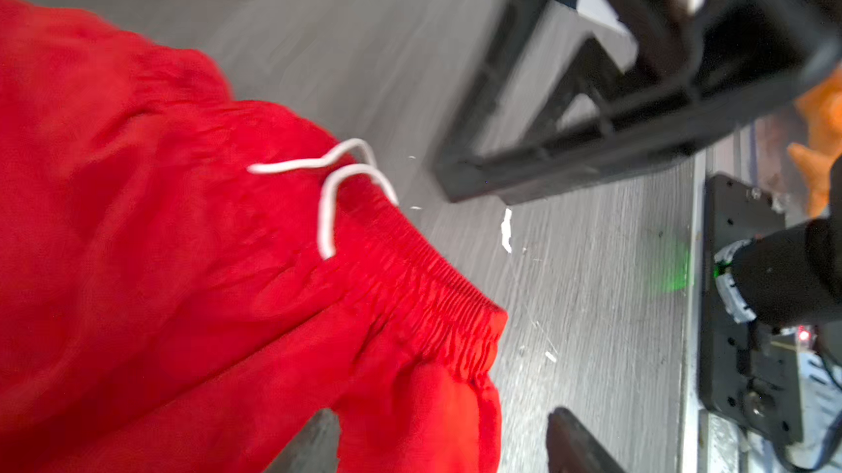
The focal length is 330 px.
left or right: which way must the white drawstring at column 314, row 162 be moved to line up with the gripper? Return JSON. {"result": "right"}
What direction should the gripper shift laterally to get farther from the red shorts at column 163, row 328? Return JSON. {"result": "right"}
For the red shorts at column 163, row 328 to reach the white drawstring at column 314, row 162, which vertical direction in the image does it need to move? Return JSON. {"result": "up"}
Moving forward 5.6 cm, would the gripper's fingertips stop short of the white drawstring at column 314, row 162? Return JSON. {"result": true}
Will the fingertips go beyond the red shorts at column 163, row 328 if the gripper is pushed forward 10 cm? Return JSON. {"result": true}
